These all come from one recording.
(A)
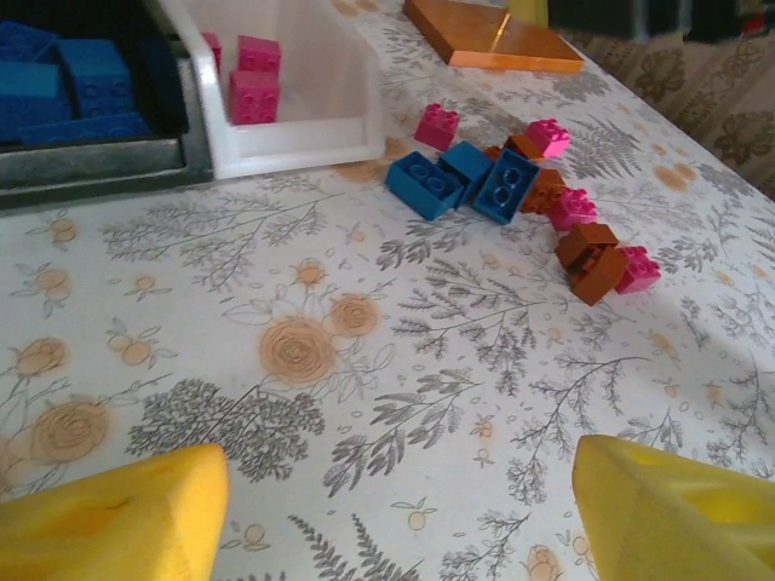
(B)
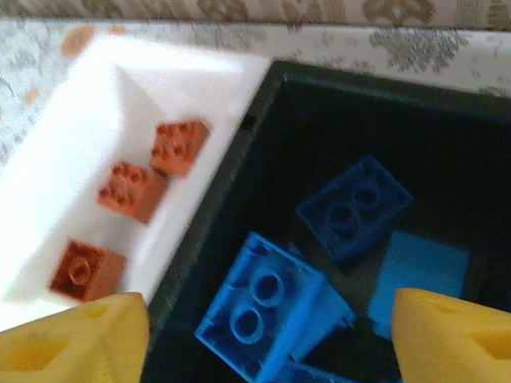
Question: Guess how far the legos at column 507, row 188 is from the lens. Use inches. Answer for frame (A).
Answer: The depth is 13.9 inches.

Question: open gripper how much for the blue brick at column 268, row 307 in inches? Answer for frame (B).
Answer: My estimate is 1.5 inches.

